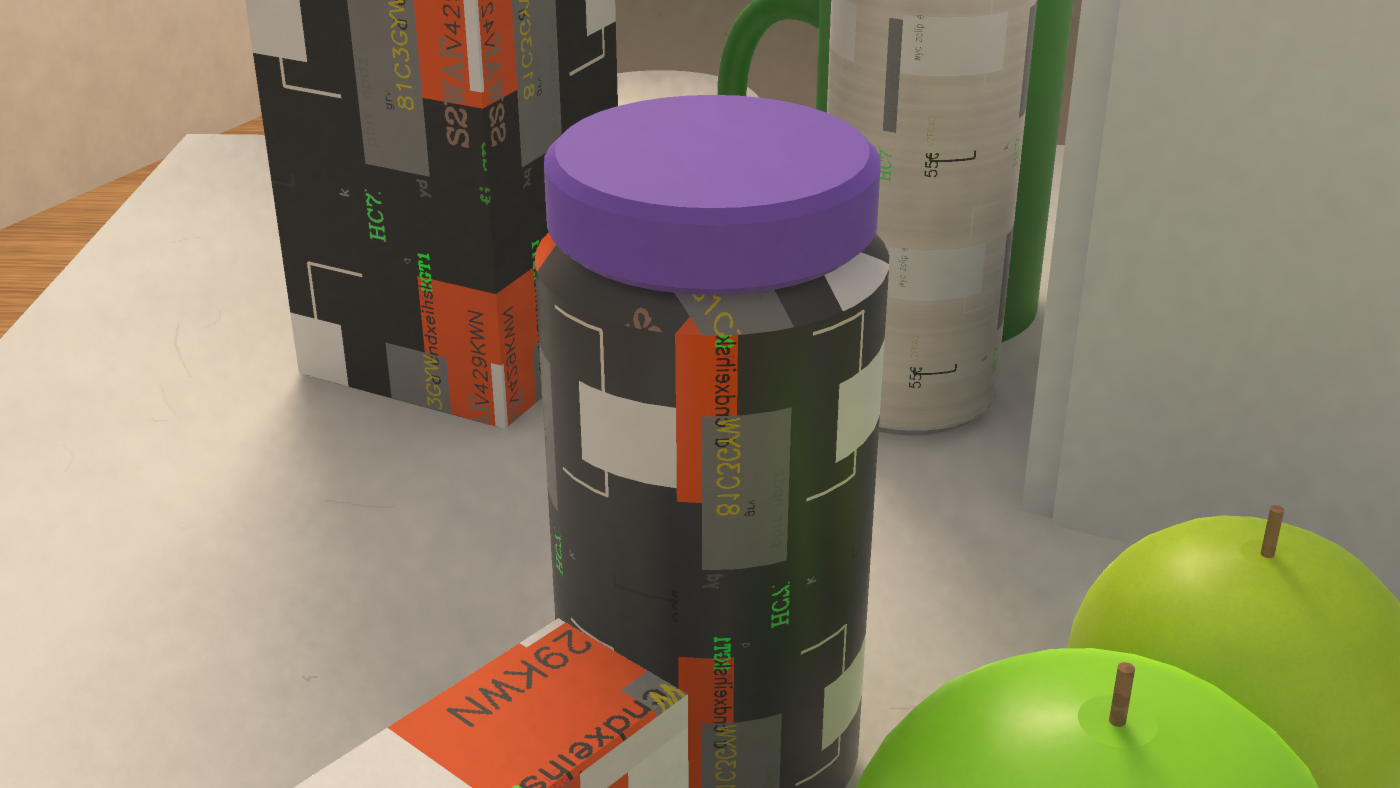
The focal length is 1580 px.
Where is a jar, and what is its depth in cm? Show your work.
Position in the image: (719, 416)
Opposite edges: (545, 441), (877, 441)
Apparent span = 877 - 545 = 332 px
Actual span ≈ 5.9 cm
Depth = focal length · actual span / apparent span = 1580 · 5.9 / 332 = 28.1 cm
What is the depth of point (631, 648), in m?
0.288
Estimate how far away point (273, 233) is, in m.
0.578
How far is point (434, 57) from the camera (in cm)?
40.8
